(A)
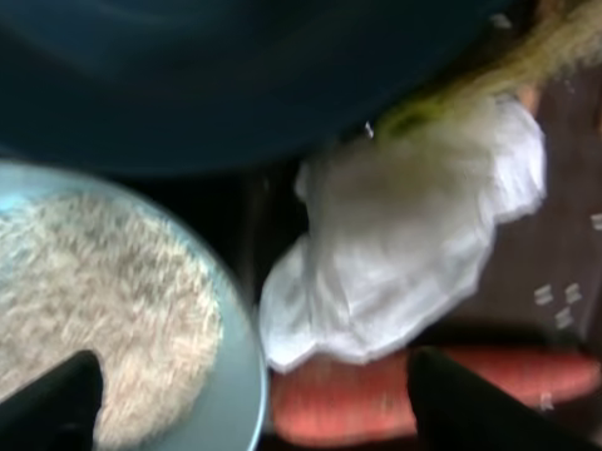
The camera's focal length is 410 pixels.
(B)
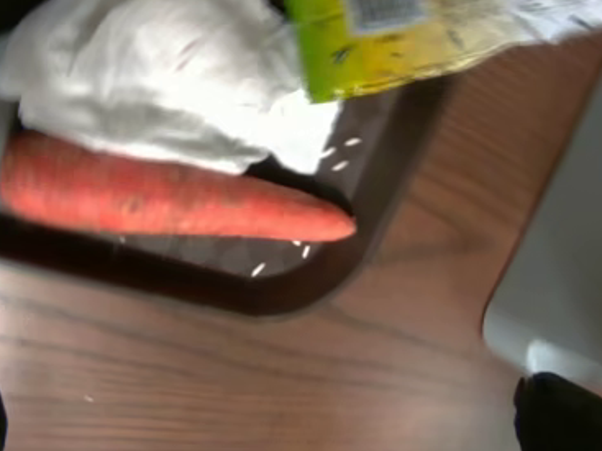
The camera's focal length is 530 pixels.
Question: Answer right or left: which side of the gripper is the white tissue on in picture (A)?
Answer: right

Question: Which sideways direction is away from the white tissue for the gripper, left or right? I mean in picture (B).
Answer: right

